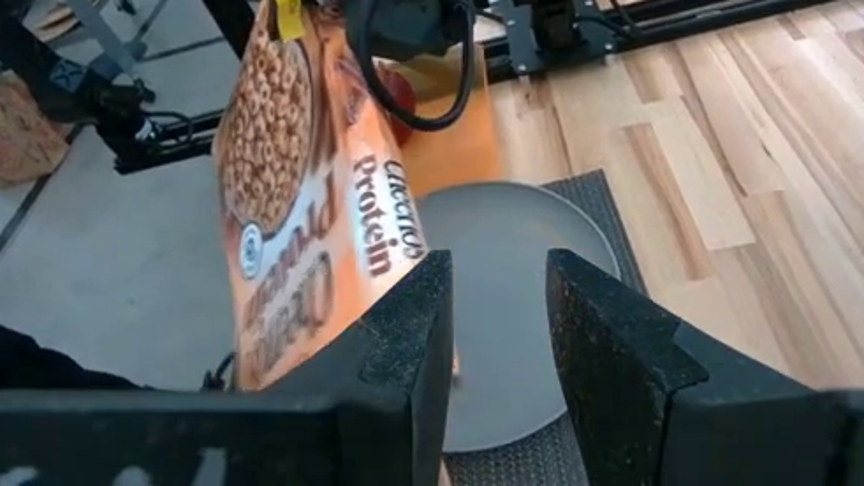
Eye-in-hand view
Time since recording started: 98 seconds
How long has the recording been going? It has been going for 98 seconds.
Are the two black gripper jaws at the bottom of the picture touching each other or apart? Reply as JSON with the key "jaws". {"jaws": "apart"}
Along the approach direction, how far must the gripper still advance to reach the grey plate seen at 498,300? About 345 mm.
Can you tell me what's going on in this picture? A black gripper is over a round grey plate on a dark mat, next to an orange Cheerios Protein cereal box on a wooden surface, with black robotic equipment behind.
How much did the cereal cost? Can't tell from the photo.
